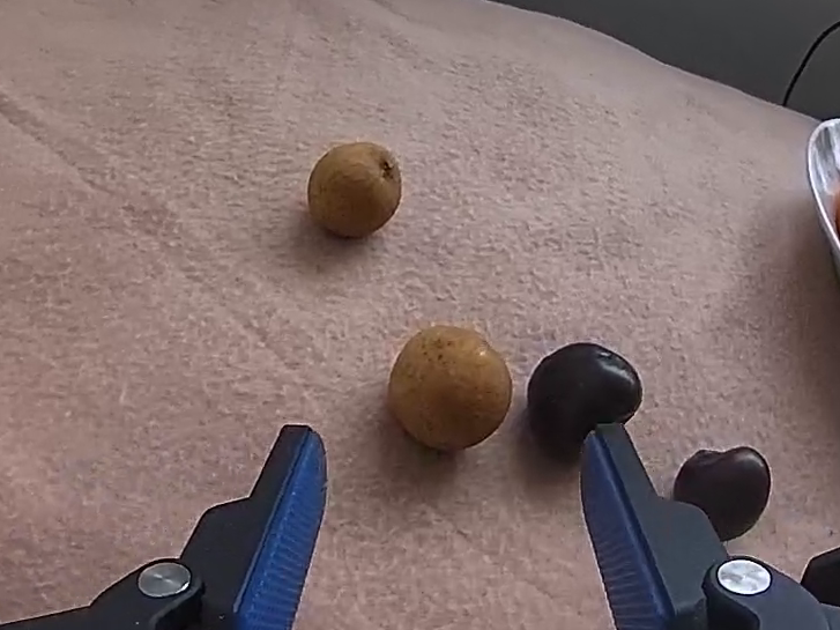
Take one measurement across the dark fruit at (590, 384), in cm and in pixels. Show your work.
Physical span ≈ 2.8 cm
Edge pixels: (532, 428), (625, 359)
Span in the image = sqrt((625 - 532)^2 + (428 - 359)^2) = 116 px
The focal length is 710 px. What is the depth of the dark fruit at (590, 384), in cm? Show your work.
Depth = focal length * physical span / span in the image = 710 * 2.8 / 116 = 17.1 cm
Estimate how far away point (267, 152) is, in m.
0.204
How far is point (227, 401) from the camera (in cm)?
14.8
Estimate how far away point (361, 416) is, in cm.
15.7
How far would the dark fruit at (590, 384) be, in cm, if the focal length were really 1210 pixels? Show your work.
Depth = focal length * physical span / span in the image = 1210 * 2.8 / 116 = 29.2 cm
